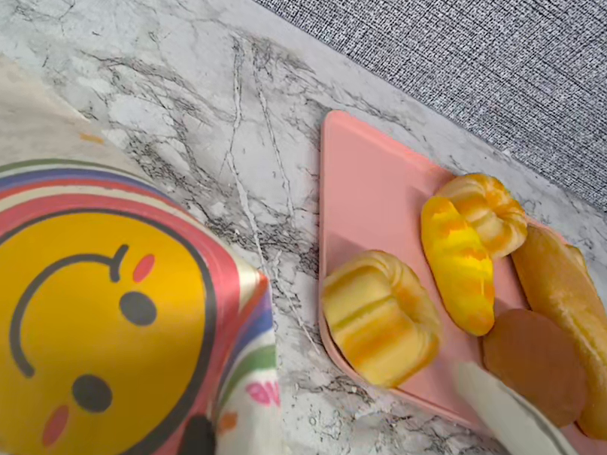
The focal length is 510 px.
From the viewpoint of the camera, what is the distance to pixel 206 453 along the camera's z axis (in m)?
0.083

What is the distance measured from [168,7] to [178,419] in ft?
1.487

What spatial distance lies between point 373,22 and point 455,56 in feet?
0.387

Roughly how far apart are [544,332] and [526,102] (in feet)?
1.156

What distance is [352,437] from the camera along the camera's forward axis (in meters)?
0.386

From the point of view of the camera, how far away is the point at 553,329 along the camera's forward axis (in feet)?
1.687

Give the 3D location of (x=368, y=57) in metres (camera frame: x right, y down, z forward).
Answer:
(0.082, -0.214, 0.679)

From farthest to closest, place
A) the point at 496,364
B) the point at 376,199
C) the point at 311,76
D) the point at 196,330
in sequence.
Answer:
the point at 311,76 → the point at 376,199 → the point at 496,364 → the point at 196,330

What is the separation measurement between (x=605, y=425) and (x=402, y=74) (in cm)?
41.3

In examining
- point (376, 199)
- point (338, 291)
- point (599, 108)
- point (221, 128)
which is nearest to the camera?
point (338, 291)

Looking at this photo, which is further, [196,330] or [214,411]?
[196,330]

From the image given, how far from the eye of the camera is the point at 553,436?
366 millimetres

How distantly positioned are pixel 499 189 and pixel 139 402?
1.744 ft

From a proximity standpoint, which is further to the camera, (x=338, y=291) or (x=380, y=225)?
(x=380, y=225)

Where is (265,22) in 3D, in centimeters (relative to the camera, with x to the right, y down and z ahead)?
(-4.5, -22.4, 56.8)

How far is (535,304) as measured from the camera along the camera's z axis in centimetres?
57.6

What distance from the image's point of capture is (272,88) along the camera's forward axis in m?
0.518

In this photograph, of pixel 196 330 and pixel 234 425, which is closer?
pixel 234 425

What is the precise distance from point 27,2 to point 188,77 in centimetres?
15.3

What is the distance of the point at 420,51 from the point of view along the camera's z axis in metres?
0.676

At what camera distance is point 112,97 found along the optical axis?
0.384 metres

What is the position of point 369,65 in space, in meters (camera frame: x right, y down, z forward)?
(0.085, -0.206, 0.685)

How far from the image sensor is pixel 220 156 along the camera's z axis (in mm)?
430
